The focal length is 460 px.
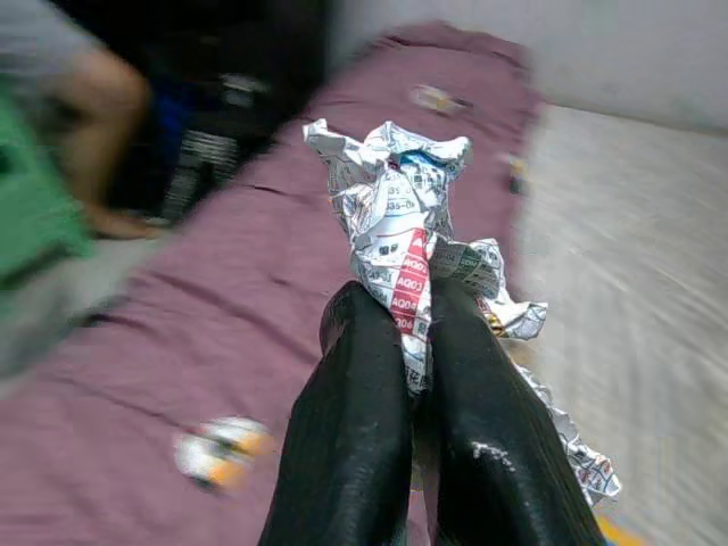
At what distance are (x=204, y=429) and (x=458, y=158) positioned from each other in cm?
38.6

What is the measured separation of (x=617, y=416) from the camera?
0.497 meters

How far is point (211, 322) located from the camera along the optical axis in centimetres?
51.3

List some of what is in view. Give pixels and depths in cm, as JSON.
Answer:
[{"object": "crumpled wrapper", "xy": [399, 222], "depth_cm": 8.5}]

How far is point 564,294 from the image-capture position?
64.6 centimetres

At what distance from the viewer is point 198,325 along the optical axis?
50.6cm

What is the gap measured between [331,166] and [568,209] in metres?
0.821

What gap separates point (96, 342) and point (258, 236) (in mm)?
246

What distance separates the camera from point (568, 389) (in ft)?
1.703

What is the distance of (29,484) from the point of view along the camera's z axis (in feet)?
1.195

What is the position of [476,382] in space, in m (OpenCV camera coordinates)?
(0.015, 0.015, 0.061)

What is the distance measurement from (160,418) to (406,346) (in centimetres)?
41.2

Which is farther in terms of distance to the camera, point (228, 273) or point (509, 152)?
point (509, 152)

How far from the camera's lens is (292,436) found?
0.205 feet

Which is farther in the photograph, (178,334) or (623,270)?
(623,270)

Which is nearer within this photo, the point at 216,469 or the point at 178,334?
the point at 216,469

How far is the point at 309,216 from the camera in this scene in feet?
2.293

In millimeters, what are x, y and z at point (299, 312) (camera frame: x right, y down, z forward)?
(-73, 50, 536)
